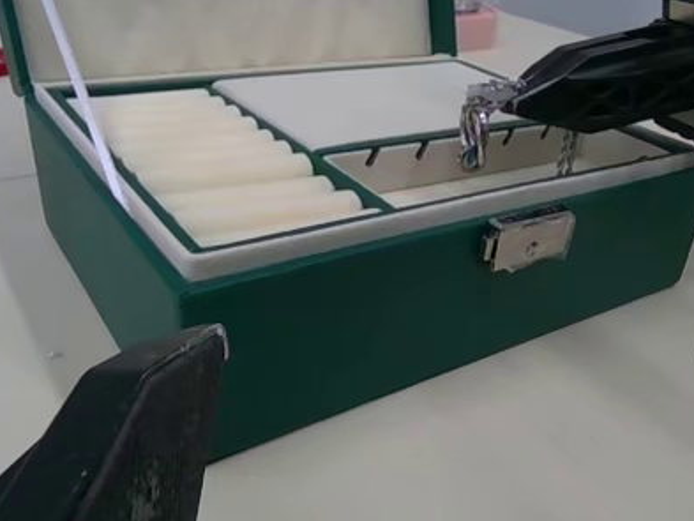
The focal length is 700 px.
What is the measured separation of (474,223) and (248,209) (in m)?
0.067

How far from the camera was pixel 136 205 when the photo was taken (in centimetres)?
19.3

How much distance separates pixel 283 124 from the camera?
10.72 inches

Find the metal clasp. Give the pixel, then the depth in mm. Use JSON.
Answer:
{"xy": [528, 237], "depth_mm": 218}

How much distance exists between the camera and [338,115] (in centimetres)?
28.5

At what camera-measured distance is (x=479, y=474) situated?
192 mm

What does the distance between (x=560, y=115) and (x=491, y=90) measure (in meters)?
0.025

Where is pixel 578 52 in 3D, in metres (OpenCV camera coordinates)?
(0.079, -0.071, 0.234)

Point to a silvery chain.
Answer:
(475, 122)

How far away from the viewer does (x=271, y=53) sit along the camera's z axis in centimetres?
36.3

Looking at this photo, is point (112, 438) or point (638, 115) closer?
point (112, 438)

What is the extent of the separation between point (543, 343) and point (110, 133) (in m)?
0.173

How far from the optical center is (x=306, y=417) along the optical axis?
204 mm

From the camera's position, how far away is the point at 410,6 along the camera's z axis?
1.317ft

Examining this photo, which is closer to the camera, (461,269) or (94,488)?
(94,488)

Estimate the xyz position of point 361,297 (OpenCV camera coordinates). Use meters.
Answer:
(0.004, 0.011, 0.197)

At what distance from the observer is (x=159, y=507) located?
7.6cm

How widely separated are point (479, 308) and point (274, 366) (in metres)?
0.075

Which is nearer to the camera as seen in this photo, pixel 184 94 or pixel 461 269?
pixel 461 269
